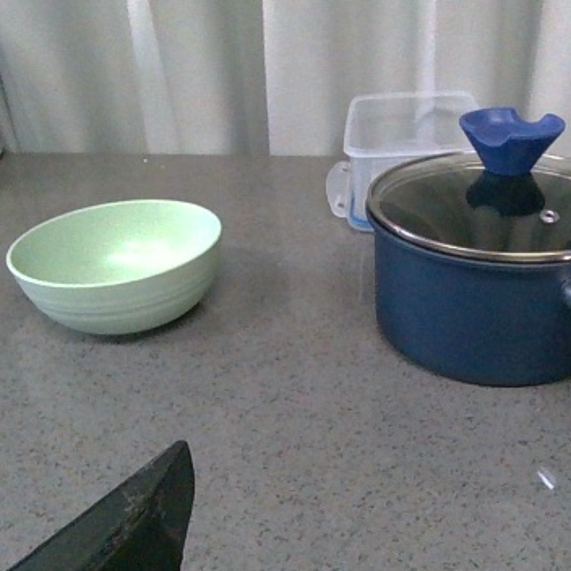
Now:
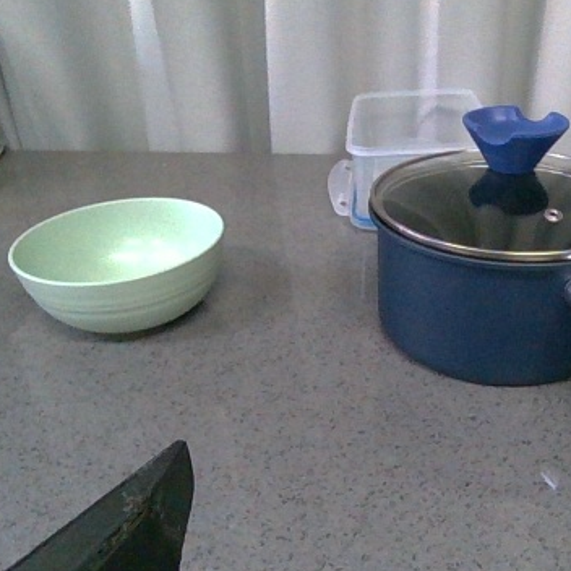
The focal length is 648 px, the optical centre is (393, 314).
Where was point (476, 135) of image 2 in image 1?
[472, 137]
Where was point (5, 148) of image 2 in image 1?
[4, 150]
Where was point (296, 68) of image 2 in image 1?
[293, 70]
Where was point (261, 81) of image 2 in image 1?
[260, 83]
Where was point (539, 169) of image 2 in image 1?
[535, 170]
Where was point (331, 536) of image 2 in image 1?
[328, 536]
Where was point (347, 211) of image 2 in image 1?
[345, 213]
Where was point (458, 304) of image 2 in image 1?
[455, 305]
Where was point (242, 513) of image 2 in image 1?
[240, 513]
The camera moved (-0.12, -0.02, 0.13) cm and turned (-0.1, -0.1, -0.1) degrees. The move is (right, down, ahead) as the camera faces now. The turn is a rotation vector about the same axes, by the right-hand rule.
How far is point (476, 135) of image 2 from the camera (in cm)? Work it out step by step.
Match in image 1: (472, 137)
Lens distortion: small
Without the rotation = (472, 137) rotated by (0.1, 0.1, 0.1) degrees = (473, 136)
Disparity in x = 473 - 476 = -3 px, too small to triangulate
Depth by eye ~ 38.1 cm
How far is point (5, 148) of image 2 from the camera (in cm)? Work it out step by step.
Match in image 1: (4, 150)
Lens distortion: small
Without the rotation = (4, 150) rotated by (0.1, 0.1, 0.1) degrees = (6, 148)
Disparity in x = 6 - 5 = 1 px, too small to triangulate
Depth by eye ~ 77.7 cm
